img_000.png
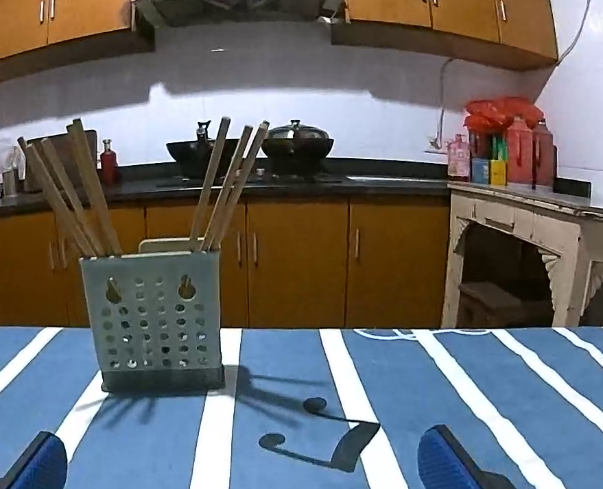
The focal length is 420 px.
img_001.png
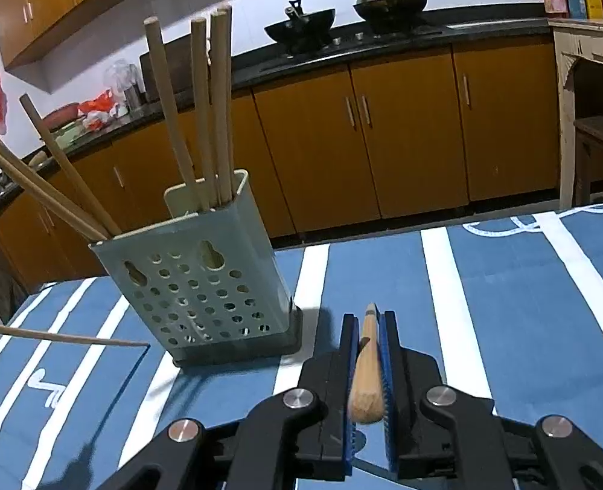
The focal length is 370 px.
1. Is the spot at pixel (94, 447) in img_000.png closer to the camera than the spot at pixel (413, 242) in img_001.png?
yes
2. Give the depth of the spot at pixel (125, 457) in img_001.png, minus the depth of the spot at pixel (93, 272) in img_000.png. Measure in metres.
-0.102 meters
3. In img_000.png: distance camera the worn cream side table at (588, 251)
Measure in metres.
about 0.816 meters
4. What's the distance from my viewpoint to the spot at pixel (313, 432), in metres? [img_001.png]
about 0.069 meters
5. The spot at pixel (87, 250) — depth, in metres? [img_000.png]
about 0.349 meters
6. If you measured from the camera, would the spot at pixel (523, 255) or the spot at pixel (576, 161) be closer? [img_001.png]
the spot at pixel (523, 255)
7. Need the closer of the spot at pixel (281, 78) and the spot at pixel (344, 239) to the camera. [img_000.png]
the spot at pixel (344, 239)
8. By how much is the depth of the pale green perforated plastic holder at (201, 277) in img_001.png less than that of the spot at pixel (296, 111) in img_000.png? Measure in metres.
1.778 meters
